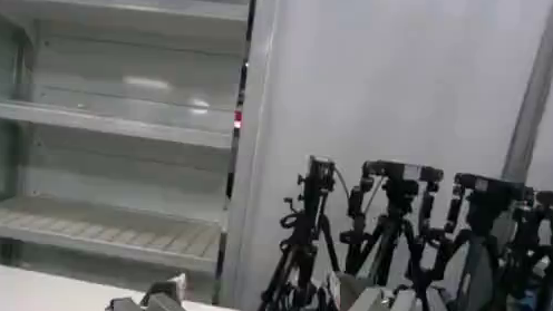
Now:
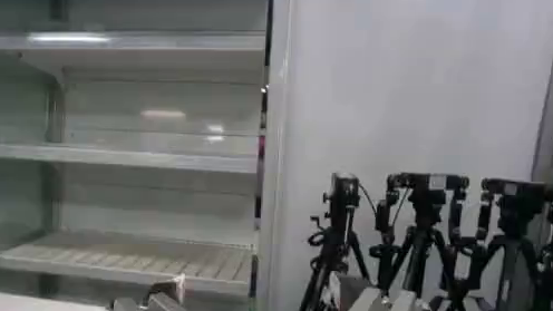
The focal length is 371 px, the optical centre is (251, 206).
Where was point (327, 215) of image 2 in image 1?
[300, 197]
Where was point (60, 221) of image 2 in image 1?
[25, 185]
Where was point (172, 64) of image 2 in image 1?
[152, 27]
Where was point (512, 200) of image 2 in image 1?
[481, 195]
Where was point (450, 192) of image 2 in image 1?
[424, 183]
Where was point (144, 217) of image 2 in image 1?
[114, 187]
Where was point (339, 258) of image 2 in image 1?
[309, 241]
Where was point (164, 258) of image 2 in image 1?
[132, 229]
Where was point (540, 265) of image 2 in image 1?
[501, 261]
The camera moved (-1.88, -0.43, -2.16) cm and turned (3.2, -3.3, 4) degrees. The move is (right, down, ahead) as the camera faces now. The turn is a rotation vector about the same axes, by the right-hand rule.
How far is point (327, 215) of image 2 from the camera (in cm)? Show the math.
Match in image 1: (300, 197)
Lens distortion: small
With the camera's turn undone = (300, 197) rotated by (-3.2, 3.3, -4) degrees = (322, 214)
Disparity in x = 322 - 327 = -5 px, too small to triangulate
Depth by eye ≈ 122.9 cm
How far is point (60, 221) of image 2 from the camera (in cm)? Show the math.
Match in image 1: (25, 185)
Lens distortion: small
With the camera's turn undone = (25, 185) rotated by (-3.2, 3.3, -4) degrees = (53, 221)
Disparity in x = 53 - 60 = -7 px, too small to triangulate
Depth by eye ≈ 156.7 cm
